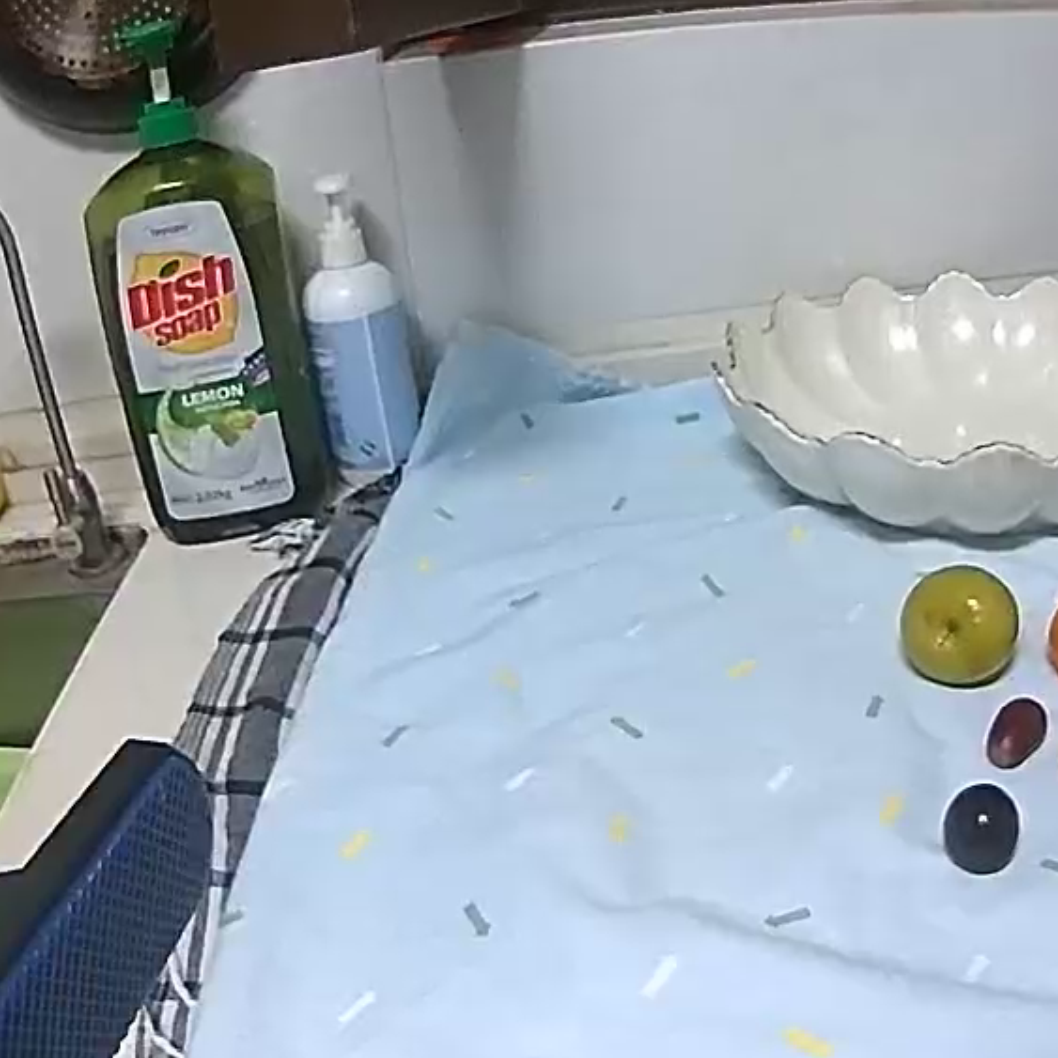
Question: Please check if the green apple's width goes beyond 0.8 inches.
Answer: Yes.

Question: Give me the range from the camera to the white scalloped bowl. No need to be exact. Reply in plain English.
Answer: 27 inches.

